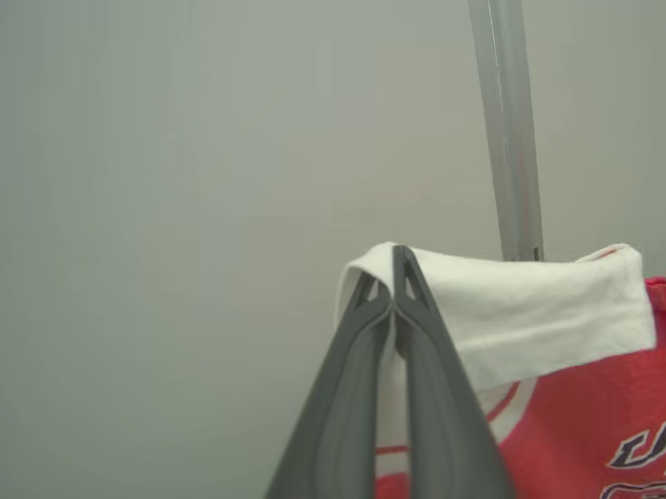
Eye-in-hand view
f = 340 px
[INFO] the grey rail at (506, 138) distance from the pale wall at (139, 208): 19 in.
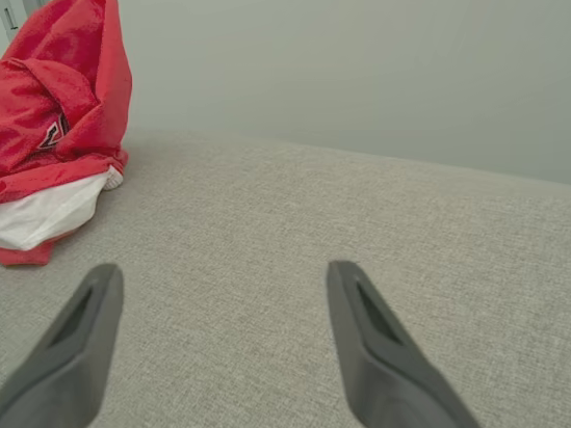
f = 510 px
[INFO] point (265, 332) distance from point (423, 241): 5 in.
